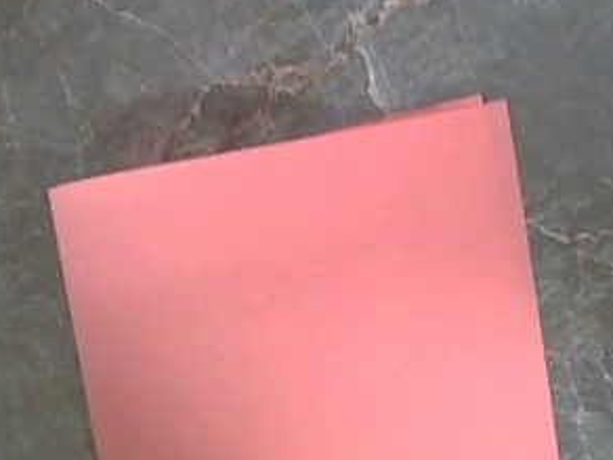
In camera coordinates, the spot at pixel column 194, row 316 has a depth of 15 cm.
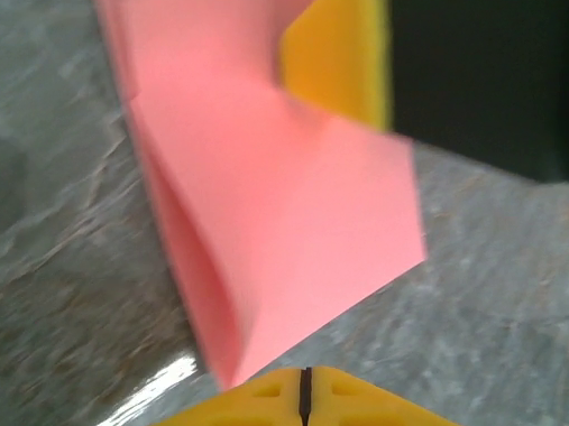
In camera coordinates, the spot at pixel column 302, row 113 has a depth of 12 cm.
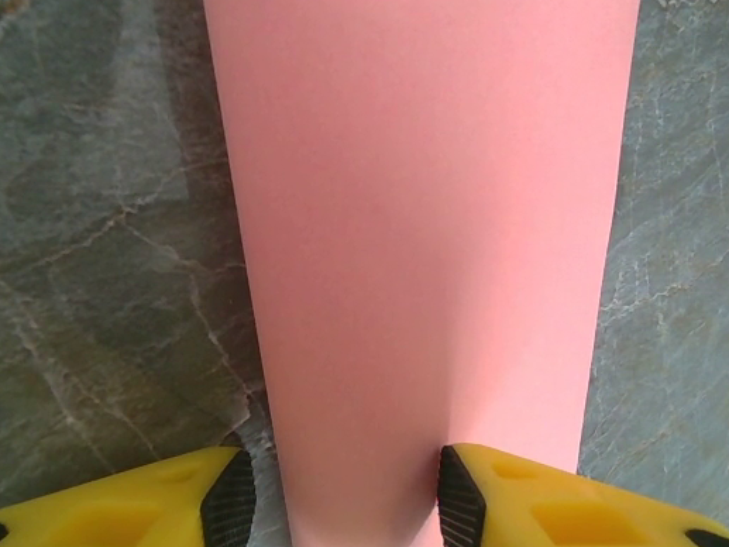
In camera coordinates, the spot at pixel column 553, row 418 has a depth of 13 cm.
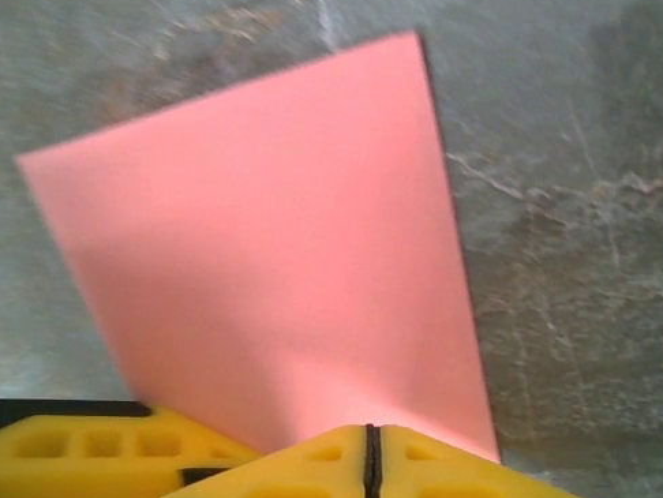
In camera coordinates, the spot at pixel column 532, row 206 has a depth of 8 cm.
